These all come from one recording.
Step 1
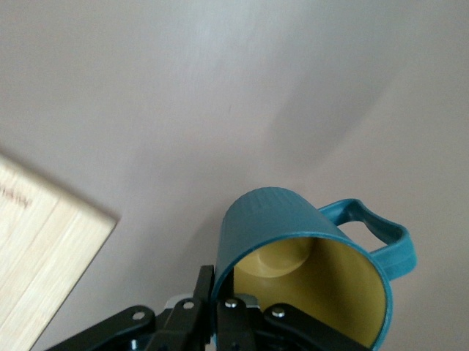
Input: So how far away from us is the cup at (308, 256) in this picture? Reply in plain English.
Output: Estimated at 21.0 centimeters.
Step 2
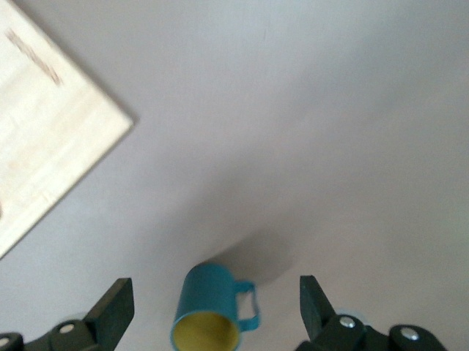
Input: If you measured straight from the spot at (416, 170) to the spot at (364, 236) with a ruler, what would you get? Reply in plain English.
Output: It comes to 11.1 centimeters.
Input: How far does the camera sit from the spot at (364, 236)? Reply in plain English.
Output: Roughly 39.6 centimeters.
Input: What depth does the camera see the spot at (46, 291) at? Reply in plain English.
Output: That's 38.8 centimeters.
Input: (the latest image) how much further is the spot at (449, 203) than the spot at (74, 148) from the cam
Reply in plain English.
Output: The gap is 6.6 centimeters.
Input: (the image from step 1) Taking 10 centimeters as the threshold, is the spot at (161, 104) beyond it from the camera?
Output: yes
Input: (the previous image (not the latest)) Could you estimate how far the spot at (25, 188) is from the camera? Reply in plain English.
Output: Roughly 28.5 centimeters.
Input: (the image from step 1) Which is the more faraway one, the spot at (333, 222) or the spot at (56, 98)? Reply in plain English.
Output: The spot at (56, 98) sits farther back.
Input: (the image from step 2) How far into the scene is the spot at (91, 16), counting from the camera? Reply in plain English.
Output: The spot at (91, 16) sits about 30.5 centimeters away.
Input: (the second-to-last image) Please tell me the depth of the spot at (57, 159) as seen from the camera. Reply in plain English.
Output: Close to 30.0 centimeters.
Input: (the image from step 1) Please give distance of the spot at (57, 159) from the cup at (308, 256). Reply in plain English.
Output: Somewhere around 27.2 centimeters.
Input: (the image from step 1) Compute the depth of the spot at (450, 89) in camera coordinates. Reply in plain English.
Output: 33.2 centimeters, roughly.
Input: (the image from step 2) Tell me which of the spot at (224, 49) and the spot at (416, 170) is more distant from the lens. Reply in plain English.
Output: The spot at (416, 170) is further.
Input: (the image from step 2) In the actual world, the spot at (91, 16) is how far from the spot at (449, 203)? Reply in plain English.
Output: Just about 50.4 centimeters.
